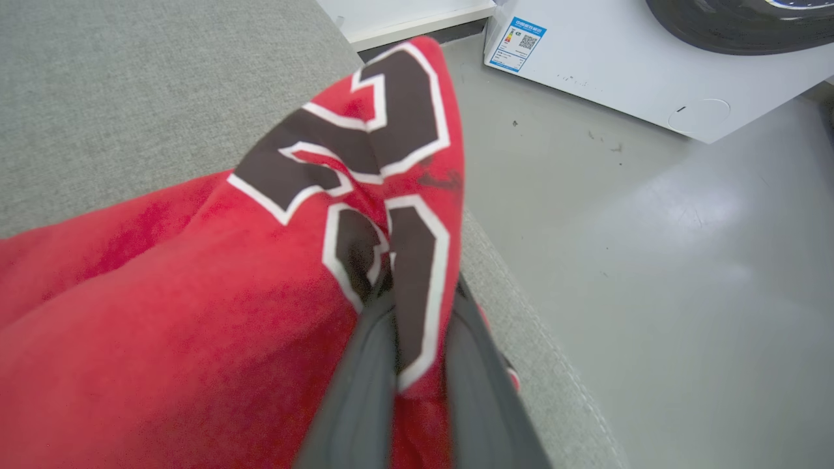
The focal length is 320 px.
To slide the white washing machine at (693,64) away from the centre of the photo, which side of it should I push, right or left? left
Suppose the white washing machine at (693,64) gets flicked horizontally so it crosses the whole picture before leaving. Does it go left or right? left
